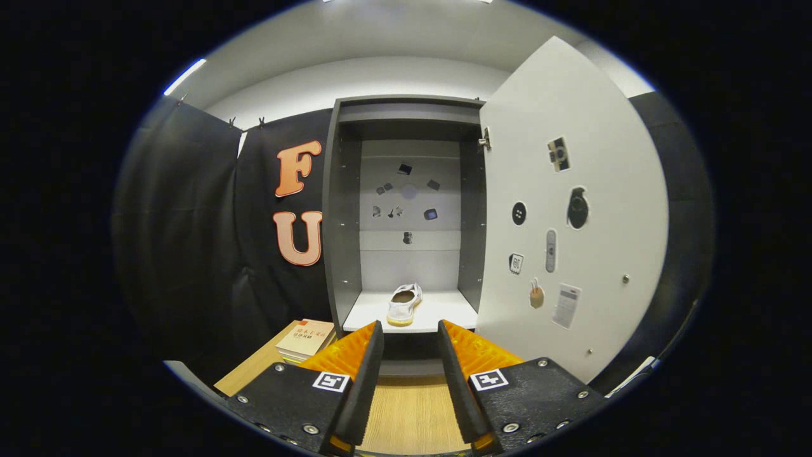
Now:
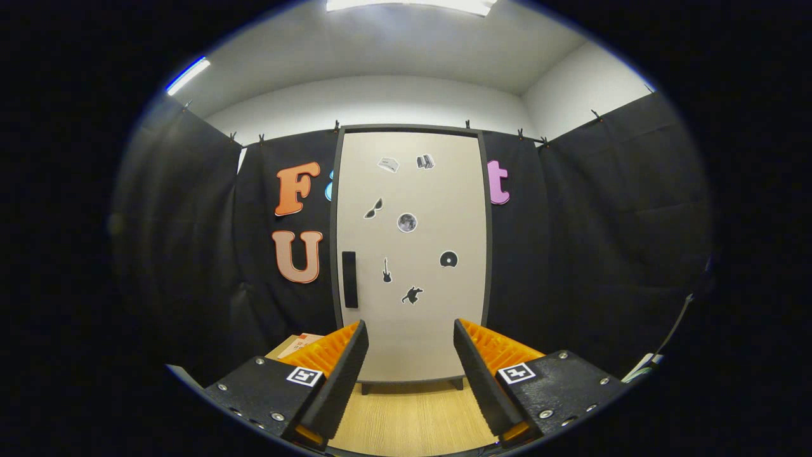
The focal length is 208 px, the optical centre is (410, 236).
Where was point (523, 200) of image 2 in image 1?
hidden
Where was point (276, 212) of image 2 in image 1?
[277, 193]
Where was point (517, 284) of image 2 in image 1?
hidden
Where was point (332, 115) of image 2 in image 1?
[332, 95]
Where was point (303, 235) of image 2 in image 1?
[304, 215]
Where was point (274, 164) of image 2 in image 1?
[274, 146]
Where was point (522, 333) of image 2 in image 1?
hidden
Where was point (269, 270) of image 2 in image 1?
[271, 252]
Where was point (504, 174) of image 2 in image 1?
hidden
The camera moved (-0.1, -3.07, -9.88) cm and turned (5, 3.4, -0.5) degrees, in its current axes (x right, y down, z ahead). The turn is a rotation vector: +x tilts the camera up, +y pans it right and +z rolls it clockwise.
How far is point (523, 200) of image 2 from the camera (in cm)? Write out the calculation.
Same point in image 1: hidden, so can't triangulate
Depth by eye ≈ 112.3 cm
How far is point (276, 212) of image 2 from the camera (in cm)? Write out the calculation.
Same point in image 1: (277, 193)
Lens distortion: too large to triangulate
Depth by eye ≈ 95.5 cm
